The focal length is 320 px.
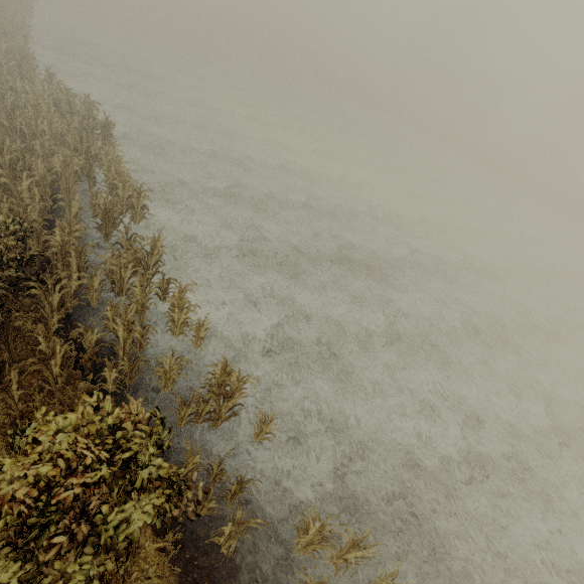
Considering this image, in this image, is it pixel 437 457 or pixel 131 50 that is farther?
pixel 131 50

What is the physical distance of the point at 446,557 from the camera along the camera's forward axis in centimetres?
790

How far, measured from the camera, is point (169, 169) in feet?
57.2

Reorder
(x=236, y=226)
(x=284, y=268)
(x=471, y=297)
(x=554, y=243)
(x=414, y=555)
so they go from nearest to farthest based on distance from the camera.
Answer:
(x=414, y=555)
(x=284, y=268)
(x=236, y=226)
(x=471, y=297)
(x=554, y=243)

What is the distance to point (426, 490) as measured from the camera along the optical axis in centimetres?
898

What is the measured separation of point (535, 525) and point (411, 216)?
65.3 feet

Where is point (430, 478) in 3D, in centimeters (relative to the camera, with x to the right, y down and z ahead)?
(396, 537, 929)

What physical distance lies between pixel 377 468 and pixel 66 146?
18.5 m

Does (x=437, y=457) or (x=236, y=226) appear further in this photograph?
(x=236, y=226)

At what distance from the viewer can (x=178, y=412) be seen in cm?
754

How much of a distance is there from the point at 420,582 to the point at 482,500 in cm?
333

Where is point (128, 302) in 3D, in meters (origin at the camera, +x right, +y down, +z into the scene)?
(-5.22, 0.34, 10.15)

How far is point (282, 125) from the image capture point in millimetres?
32209

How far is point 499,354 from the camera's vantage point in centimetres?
1504

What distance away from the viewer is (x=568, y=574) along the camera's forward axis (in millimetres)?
8633

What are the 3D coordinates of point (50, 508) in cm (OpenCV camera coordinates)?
(-324, 291, 423)

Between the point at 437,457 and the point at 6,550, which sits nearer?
the point at 6,550

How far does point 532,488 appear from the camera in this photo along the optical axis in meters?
10.2

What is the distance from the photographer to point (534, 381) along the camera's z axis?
47.5ft

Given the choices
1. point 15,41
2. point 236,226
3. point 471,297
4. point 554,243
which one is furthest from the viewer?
point 554,243
